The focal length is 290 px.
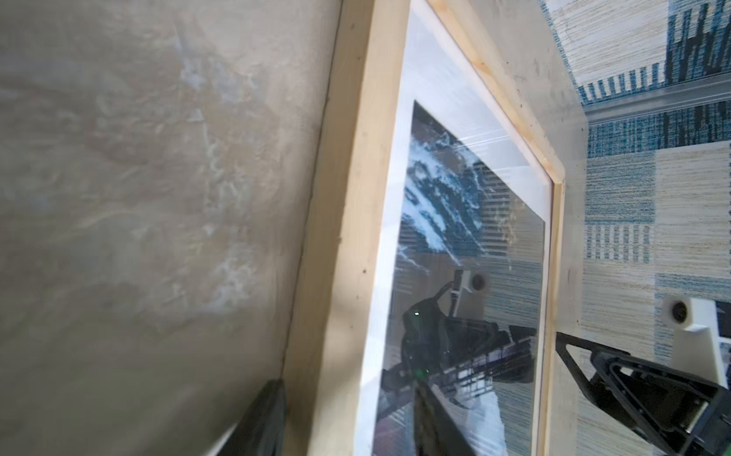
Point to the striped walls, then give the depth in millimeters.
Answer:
(668, 230), 562 millimeters

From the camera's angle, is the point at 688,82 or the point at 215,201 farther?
the point at 688,82

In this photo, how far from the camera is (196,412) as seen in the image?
0.08 metres

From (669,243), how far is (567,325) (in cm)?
26.2

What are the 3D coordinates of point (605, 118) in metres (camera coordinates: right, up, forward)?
(0.482, 0.207, 0.625)

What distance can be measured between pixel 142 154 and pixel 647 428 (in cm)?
39.2

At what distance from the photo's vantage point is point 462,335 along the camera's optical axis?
0.607 feet

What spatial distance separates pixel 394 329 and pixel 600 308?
0.67 meters

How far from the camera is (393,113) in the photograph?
0.376 ft

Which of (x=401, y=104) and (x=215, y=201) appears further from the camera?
(x=401, y=104)

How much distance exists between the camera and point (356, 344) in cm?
10.1

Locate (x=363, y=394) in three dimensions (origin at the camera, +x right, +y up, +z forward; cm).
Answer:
(-0.1, -6.3, 11.9)

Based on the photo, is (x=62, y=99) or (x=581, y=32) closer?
(x=62, y=99)

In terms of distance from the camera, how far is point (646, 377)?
295 mm

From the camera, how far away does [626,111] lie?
1.974 ft

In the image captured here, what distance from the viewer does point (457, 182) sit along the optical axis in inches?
7.03

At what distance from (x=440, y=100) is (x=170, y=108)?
13.3 cm

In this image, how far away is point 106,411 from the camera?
2.64 inches
